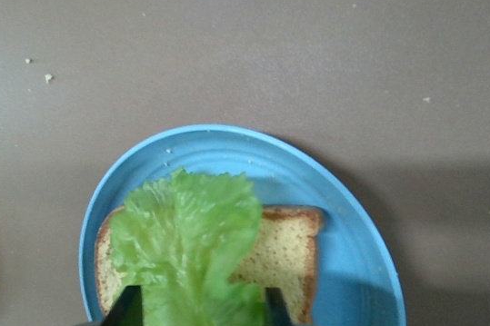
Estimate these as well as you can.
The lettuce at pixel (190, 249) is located 3.2 centimeters from the end effector's fingertips.
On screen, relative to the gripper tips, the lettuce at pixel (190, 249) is higher.
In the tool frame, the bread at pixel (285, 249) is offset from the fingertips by 4.0 centimeters right, 2.1 centimeters up and 1.8 centimeters forward.
